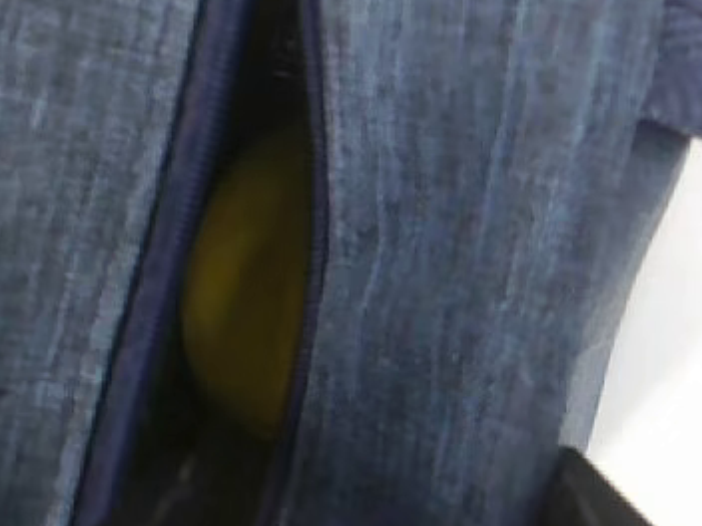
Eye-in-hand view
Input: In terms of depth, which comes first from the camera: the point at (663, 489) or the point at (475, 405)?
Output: The point at (475, 405).
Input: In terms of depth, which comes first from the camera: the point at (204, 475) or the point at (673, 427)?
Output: The point at (204, 475).
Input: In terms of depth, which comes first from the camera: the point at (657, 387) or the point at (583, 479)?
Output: The point at (583, 479).
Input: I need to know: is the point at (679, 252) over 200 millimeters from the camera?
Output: Yes.
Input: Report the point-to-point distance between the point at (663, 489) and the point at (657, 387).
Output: 32 millimeters.
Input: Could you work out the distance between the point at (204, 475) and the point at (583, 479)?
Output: 43 millimeters.
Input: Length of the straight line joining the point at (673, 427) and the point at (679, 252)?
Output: 53 millimeters.
